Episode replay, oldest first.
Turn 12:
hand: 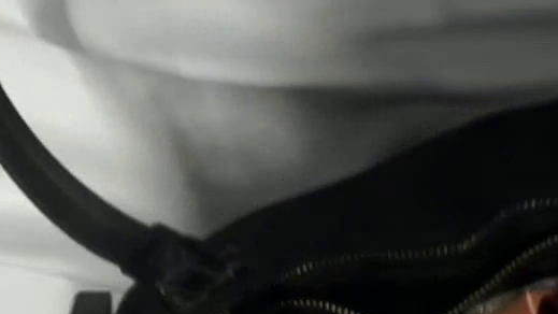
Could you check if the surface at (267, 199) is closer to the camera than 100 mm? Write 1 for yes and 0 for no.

0

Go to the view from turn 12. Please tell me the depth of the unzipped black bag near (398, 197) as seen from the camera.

237 mm

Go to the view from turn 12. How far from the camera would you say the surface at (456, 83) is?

279 mm

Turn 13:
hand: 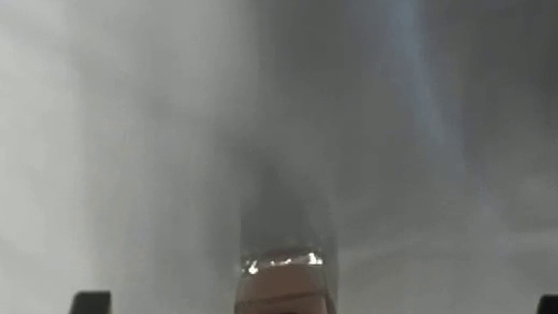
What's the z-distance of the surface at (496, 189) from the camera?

246 mm

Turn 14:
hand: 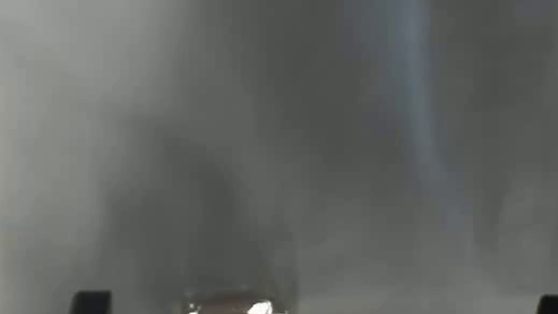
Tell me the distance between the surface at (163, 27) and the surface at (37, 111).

38 mm

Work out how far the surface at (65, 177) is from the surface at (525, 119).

116 mm

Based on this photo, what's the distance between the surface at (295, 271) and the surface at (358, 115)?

43 mm

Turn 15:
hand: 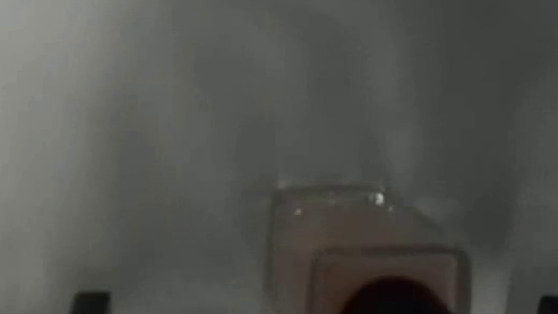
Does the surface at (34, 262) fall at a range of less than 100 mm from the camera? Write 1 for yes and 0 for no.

0

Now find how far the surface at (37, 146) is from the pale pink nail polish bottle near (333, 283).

69 mm

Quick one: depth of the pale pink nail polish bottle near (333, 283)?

127 mm

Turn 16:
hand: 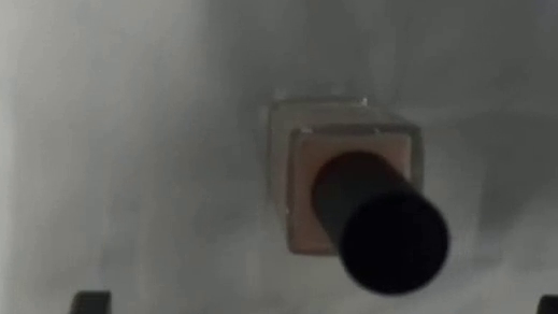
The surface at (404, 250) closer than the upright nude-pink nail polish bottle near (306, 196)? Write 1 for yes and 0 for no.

1

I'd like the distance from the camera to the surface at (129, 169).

197 mm

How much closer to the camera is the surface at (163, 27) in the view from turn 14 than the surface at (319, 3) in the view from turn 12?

78 mm

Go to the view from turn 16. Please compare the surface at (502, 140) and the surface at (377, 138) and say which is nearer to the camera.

the surface at (377, 138)

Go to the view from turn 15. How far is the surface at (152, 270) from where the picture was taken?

166 mm

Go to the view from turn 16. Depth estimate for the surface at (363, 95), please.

198 mm

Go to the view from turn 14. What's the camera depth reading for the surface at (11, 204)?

194 mm

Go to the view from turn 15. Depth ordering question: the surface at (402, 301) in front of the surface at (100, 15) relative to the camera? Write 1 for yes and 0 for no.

1

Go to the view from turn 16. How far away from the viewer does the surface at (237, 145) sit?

198 mm

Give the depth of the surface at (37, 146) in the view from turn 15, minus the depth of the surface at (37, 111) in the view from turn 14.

-35 mm

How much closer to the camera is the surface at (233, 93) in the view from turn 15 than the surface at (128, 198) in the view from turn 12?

144 mm

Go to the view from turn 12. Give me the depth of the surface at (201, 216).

308 mm

